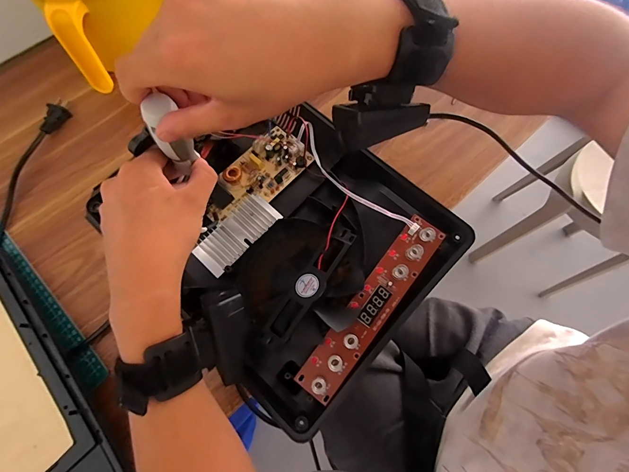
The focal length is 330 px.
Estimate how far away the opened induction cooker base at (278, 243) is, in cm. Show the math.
Opposite edges: (194, 142), (410, 315)
True size ≈ 31.3 cm
Size in the image = √((410 - 194)² + (315 - 142)²) = 277 px
Depth = focal length · true size / size in the image = 330 · 31.3 / 277 = 37.3 cm
